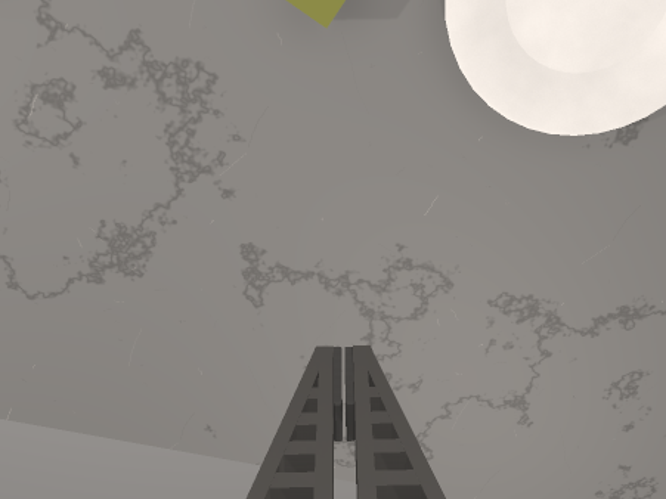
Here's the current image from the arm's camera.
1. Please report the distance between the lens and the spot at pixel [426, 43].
Depth: 40.1 cm.
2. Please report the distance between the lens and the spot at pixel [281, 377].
Depth: 54.5 cm.
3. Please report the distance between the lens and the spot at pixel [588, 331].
Depth: 52.3 cm.
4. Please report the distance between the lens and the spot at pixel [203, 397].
Depth: 55.6 cm.
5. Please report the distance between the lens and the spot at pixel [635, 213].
Depth: 46.7 cm.
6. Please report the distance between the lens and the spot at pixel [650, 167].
Depth: 44.7 cm.
